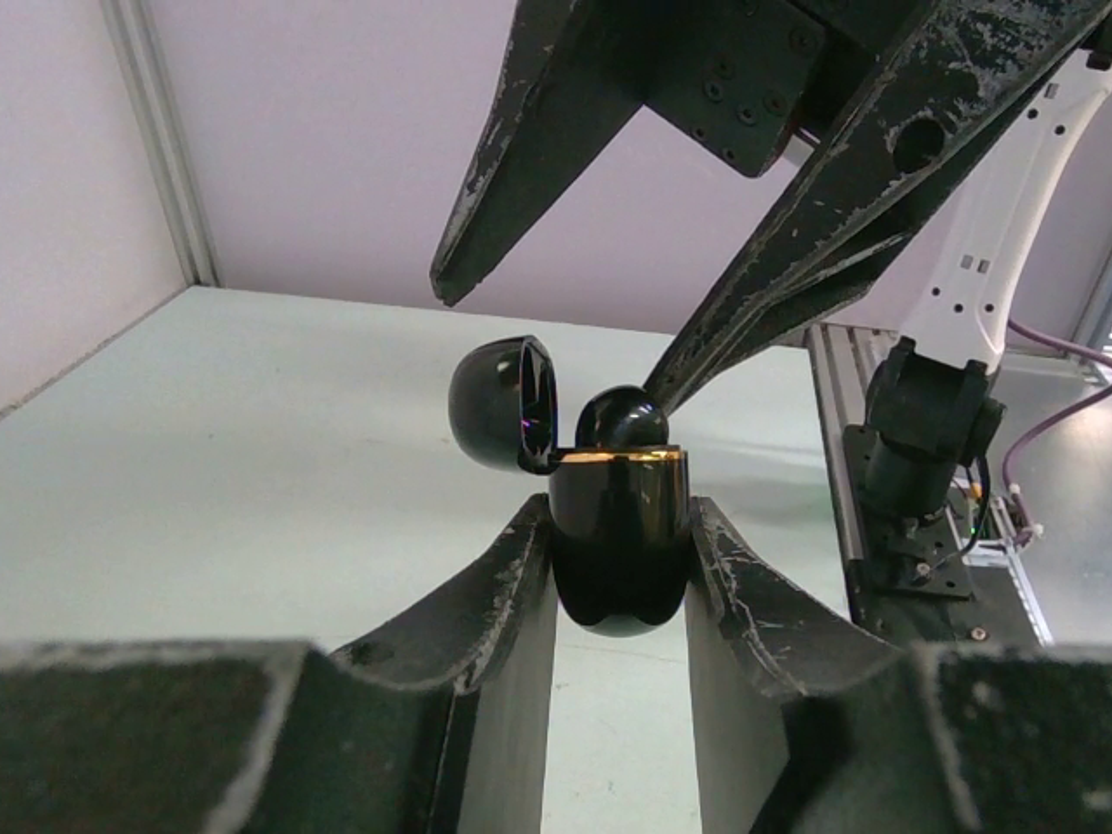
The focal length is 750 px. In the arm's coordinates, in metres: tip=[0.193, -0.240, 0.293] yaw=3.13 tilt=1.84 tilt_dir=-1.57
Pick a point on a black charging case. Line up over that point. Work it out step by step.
Black charging case: at (621, 556)
Going straight down, the gripper lands: below the image
Error right in the image: about -0.002 m
Error up in the image: about -0.032 m (measured parallel to the ground, though from here the point appears above the landing spot)
Image right, in the arm's axes = (cos(yaw), sin(yaw)) = (cos(3.13), sin(3.13)) = (-1.000, 0.012)
Image up, in the arm's axes = (-sin(yaw), cos(yaw)) = (-0.012, -1.000)
Move = error right * image right + error up * image up = -0.002 * (-1.000, 0.012) + (-0.032) * (-0.012, -1.000) = (0.002, 0.032) m
Goal = tip + move = (0.193, -0.240) + (0.002, 0.032) = (0.195, -0.208) m
Distance to move = sqrt(0.002^2 + 0.032^2) = 0.032 m
Lined up already (within 0.02 m)? 0.032 >= 0.02, so no
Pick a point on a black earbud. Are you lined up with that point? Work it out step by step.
Black earbud: at (621, 421)
Going straight down, the gripper lands: below the image
Error right in the image: about -0.002 m
Error up in the image: about -0.016 m (measured parallel to the ground, though from here the point appears above the landing spot)
Image right, in the arm's axes = (cos(yaw), sin(yaw)) = (cos(3.13), sin(3.13)) = (-1.000, 0.012)
Image up, in the arm's axes = (-sin(yaw), cos(yaw)) = (-0.012, -1.000)
Move = error right * image right + error up * image up = -0.002 * (-1.000, 0.012) + (-0.016) * (-0.012, -1.000) = (0.002, 0.016) m
Goal = tip + move = (0.193, -0.240) + (0.002, 0.016) = (0.195, -0.224) m
Distance to move = sqrt(0.002^2 + 0.016^2) = 0.016 m
Lined up (within 0.02 m)? 0.016 < 0.02, so yes
